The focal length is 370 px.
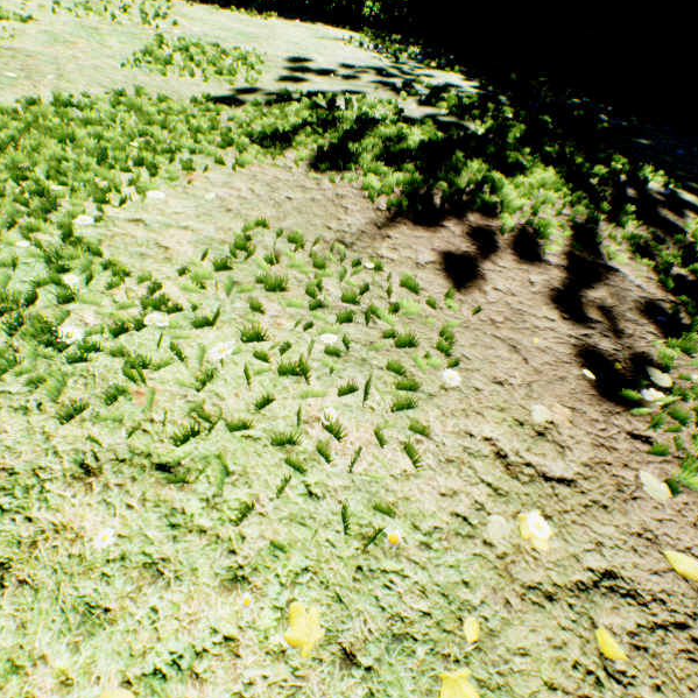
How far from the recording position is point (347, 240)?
2.40 metres

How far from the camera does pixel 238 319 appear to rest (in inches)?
67.5

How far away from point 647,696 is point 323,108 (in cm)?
471

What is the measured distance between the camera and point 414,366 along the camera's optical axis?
1.65 m

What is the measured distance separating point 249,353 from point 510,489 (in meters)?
1.13

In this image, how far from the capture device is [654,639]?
1063mm

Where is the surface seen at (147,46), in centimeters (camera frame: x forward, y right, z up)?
(478, -262, 394)

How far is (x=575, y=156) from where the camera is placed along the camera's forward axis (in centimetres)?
391

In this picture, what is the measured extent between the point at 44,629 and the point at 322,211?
2427mm

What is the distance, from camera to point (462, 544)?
3.87 feet

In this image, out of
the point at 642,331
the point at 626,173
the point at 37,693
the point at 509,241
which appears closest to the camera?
the point at 37,693

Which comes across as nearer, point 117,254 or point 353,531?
point 353,531

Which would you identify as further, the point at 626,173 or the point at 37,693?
the point at 626,173

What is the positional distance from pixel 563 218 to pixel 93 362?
11.4 ft

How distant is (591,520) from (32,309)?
2.32 m

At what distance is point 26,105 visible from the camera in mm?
3041

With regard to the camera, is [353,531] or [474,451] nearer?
[353,531]

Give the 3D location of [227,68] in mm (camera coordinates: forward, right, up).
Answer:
(4678, -1541, 3577)

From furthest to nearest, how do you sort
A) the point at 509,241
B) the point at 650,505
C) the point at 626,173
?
the point at 626,173 → the point at 509,241 → the point at 650,505

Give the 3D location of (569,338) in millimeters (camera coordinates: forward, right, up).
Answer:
(2033, 1207, 60)

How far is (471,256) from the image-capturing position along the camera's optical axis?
252 centimetres

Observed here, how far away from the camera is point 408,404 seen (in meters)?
1.47

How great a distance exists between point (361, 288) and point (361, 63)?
5909mm
